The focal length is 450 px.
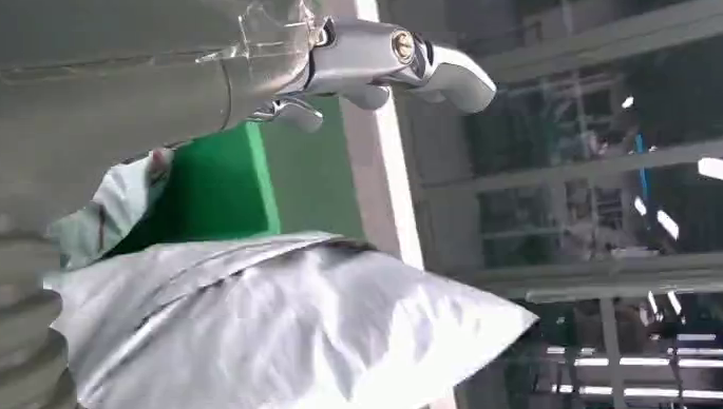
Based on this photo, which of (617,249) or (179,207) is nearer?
(179,207)

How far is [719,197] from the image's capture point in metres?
1.49

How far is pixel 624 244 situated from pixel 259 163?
5.442 ft

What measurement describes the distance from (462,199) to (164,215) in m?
1.57

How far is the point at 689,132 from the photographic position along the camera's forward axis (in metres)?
1.51

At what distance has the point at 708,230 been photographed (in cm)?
150.5

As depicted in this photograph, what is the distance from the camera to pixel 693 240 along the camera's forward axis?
1.52 meters

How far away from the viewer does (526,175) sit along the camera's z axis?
5.691ft

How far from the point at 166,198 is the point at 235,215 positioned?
0.08 meters

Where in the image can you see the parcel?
[287,355]

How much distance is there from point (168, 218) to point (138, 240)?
0.102ft

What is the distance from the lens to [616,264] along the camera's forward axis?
1623 millimetres

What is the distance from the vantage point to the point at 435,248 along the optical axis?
189.8 cm

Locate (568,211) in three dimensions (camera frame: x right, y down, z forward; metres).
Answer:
(0.780, 0.027, 1.684)

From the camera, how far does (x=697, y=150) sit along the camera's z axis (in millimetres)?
1507

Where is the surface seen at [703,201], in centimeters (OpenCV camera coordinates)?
(117.0, -0.9, 150.6)
